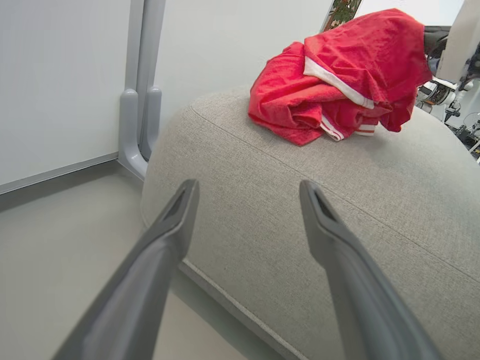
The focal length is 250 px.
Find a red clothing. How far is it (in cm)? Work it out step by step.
Position in the image: (336, 87)
Endpoints: (251, 94), (426, 65)
Apparent size = sqrt((426 - 251)**2 + (94 - 65)**2) = 177 px
Real size ~ 20.8 cm
Depth = focal length * real size / apparent size = 250 * 20.8 / 177 = 29.4 cm
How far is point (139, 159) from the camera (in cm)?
63.4
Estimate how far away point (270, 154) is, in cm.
30.8
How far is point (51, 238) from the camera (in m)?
0.489
